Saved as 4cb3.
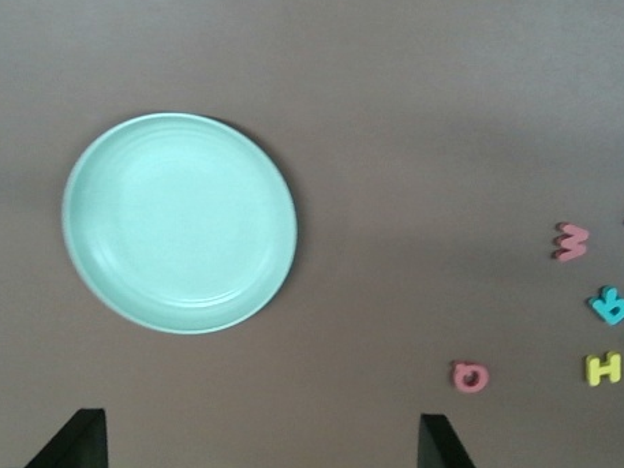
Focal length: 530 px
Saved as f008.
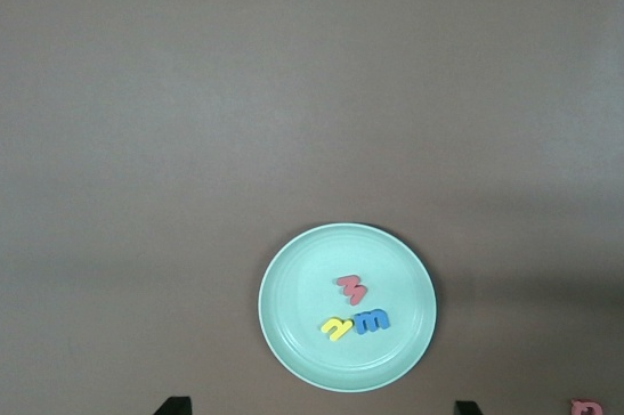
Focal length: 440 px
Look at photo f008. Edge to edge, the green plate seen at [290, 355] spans 8 in.
